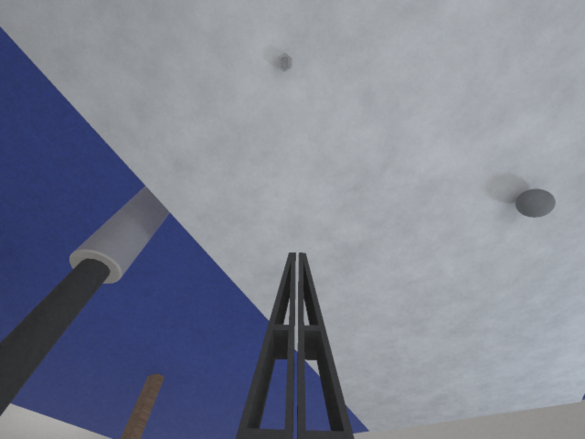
The real-world distance between the point at (439, 61) and the ball at (535, 203) is approximately 25.5 cm.
Between the ball at (535, 203) and the nut at (279, 62), the object deeper in the scene is the ball.
Weighing the point at (245, 300) against the point at (72, 37) for camera distance, the nearer is the point at (72, 37).
